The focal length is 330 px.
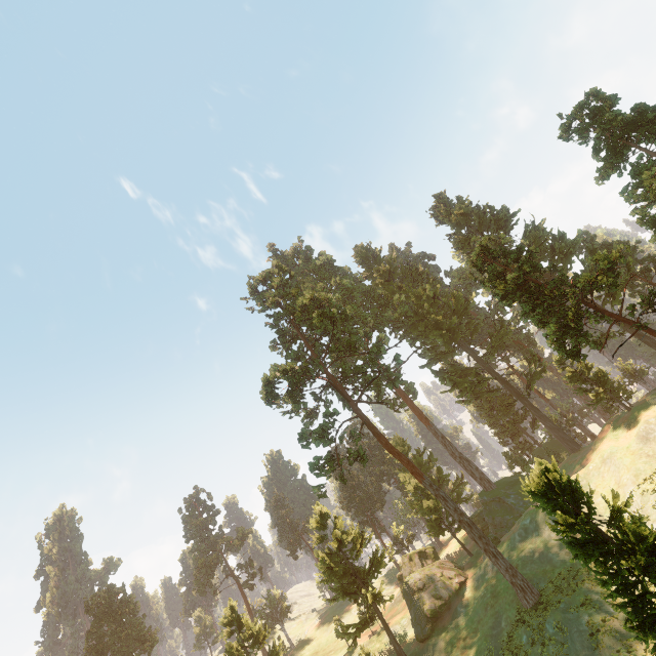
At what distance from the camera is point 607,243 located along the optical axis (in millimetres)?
53594

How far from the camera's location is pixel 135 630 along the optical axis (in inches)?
2235

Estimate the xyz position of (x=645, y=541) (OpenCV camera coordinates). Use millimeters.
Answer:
(10790, 7269, 11156)

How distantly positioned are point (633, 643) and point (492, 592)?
12502 mm

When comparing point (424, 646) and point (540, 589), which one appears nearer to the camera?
point (540, 589)

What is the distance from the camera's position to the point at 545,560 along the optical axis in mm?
30344

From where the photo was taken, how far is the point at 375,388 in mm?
43594

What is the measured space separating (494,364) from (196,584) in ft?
238

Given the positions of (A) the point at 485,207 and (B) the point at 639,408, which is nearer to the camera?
(B) the point at 639,408

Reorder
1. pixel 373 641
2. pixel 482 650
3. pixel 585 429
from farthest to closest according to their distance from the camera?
pixel 585 429, pixel 373 641, pixel 482 650

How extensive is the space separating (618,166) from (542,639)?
36697 mm

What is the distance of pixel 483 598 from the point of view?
32219 millimetres

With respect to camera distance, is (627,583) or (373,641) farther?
(373,641)

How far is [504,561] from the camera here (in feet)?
94.4

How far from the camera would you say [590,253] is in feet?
133

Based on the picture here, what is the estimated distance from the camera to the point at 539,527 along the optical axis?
110 ft

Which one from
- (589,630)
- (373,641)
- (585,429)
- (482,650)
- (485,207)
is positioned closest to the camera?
(589,630)

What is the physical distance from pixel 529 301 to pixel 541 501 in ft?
63.4

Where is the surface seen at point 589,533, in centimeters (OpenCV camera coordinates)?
(991, 778, 1241)

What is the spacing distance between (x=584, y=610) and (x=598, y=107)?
38.7m

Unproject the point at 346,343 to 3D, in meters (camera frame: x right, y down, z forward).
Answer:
(2.37, 1.99, 41.06)

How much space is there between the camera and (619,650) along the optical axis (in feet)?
69.4

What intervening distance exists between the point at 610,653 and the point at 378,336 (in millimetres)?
32038
